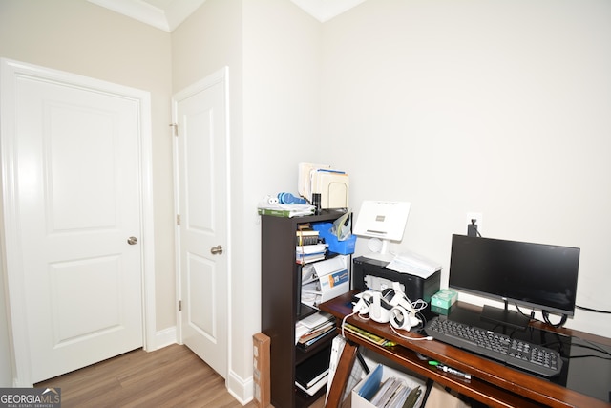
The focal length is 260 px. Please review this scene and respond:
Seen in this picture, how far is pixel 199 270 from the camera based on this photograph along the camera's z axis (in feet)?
6.64

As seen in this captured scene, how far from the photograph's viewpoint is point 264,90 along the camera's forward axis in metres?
1.68

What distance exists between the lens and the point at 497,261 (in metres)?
1.24

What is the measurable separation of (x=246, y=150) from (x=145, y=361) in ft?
6.19

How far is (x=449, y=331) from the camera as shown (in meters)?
1.10

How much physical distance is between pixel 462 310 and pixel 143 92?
8.90ft

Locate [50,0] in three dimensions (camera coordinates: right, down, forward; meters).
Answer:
(-1.70, -1.36, 1.70)

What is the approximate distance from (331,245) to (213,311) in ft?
3.35

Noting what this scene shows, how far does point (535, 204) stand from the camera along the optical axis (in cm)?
124

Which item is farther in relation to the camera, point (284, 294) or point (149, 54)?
point (149, 54)

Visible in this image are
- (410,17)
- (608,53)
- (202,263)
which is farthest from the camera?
(202,263)

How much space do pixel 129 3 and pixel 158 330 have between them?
2.65m

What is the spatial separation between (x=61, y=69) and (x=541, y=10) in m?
2.85

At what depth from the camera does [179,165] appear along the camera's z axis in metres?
2.19

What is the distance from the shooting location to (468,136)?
1.42 metres

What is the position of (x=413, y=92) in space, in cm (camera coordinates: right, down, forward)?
(68, -70, 161)

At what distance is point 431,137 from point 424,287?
88cm

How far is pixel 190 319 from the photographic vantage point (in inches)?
85.1

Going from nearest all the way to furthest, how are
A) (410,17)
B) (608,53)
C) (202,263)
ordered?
(608,53) < (410,17) < (202,263)

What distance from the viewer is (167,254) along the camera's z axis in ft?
7.48

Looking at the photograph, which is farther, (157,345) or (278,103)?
(157,345)

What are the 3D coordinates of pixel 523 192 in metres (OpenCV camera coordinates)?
(1.08, -0.06, 1.27)

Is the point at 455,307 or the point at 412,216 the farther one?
the point at 412,216
